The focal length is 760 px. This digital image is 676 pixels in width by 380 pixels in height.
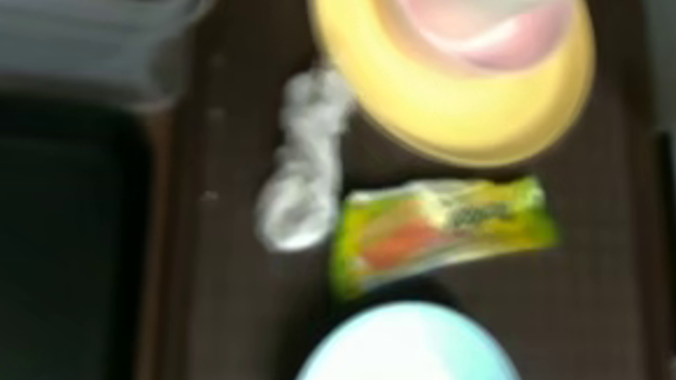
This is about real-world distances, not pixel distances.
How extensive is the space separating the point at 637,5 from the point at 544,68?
105 mm

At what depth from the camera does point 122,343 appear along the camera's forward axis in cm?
35.7

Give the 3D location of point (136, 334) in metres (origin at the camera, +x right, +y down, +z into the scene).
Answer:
(-0.090, 0.065, 0.356)

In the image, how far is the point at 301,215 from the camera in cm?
37.3

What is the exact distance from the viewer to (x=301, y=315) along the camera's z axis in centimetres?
39.1

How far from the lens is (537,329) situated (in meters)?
0.435

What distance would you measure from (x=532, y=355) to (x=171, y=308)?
8.04 inches

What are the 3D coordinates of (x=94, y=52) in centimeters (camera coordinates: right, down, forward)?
(-10.2, -5.9, 33.3)

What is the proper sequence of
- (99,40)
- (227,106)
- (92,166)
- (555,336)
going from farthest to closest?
(555,336) → (227,106) → (92,166) → (99,40)

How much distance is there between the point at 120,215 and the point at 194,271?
4.4 centimetres

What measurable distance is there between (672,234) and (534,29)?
161mm

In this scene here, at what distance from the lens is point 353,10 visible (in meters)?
0.432

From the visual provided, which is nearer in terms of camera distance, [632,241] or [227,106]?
[227,106]

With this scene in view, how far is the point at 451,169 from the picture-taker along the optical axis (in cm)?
43.7

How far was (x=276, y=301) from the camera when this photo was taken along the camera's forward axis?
389mm

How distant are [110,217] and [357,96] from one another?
0.139 meters

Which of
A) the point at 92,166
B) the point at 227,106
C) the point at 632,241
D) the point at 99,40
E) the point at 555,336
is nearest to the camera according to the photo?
the point at 99,40

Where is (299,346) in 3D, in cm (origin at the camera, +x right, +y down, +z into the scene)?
(-1.8, 7.8, 38.8)

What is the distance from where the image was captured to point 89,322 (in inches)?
14.09

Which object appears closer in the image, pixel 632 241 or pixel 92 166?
pixel 92 166

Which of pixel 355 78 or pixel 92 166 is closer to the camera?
pixel 92 166

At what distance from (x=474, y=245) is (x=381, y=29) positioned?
5.29 inches

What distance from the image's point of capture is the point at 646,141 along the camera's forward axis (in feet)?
1.596
